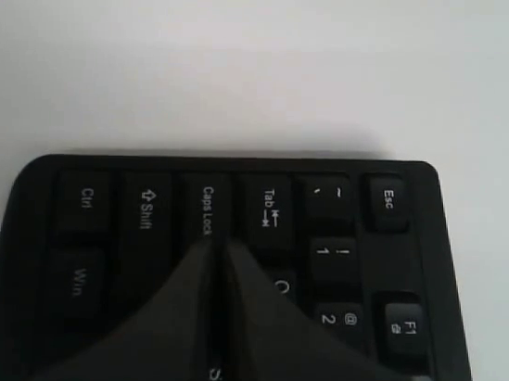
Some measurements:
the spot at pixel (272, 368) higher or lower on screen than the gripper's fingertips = Lower.
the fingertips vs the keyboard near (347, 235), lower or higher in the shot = Lower.
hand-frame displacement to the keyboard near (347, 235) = 0.041 m to the right; 0.004 m up; 0.025 m forward.
